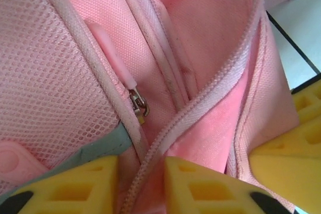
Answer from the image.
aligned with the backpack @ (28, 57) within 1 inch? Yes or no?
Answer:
No
